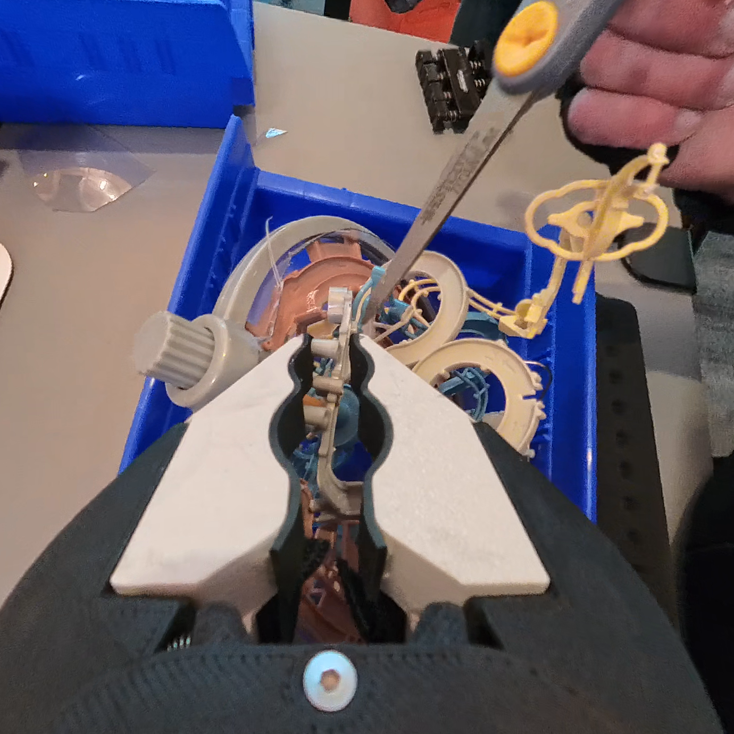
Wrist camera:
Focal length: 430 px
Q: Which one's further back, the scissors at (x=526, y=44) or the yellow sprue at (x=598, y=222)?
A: The yellow sprue.
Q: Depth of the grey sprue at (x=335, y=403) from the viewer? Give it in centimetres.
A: Around 13.9 cm.
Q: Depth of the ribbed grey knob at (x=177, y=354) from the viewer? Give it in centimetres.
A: Around 11.9 cm.
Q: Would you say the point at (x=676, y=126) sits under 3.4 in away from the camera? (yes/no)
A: No.
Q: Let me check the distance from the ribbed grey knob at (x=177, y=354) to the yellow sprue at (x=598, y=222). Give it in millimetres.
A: Around 144 mm.
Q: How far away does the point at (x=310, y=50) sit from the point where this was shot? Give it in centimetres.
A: Around 40.3 cm.
